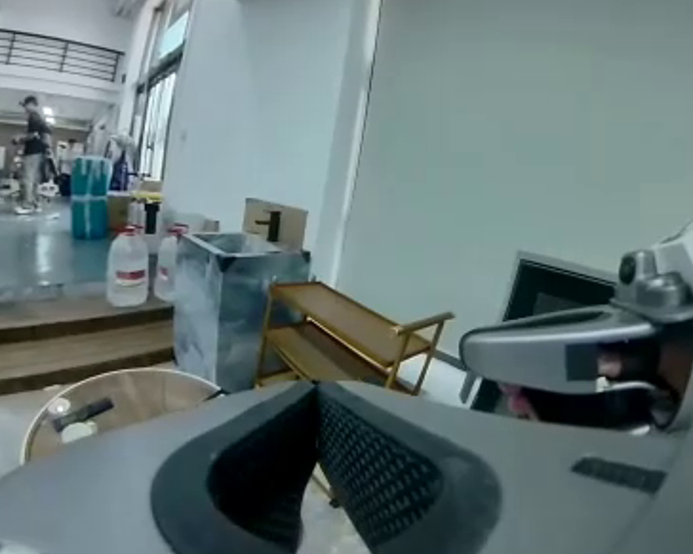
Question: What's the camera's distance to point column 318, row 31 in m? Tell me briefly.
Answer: 1.26m from the camera.

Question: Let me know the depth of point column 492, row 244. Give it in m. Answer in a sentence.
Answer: The camera is 1.18m from point column 492, row 244.

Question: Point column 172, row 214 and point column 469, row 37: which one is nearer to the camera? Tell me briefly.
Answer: Going with point column 469, row 37.

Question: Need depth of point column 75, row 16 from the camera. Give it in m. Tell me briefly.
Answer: 2.81m.

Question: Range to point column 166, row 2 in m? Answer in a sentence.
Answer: The camera is 3.41m from point column 166, row 2.

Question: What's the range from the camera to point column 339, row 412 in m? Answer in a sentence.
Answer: The camera is 0.10m from point column 339, row 412.

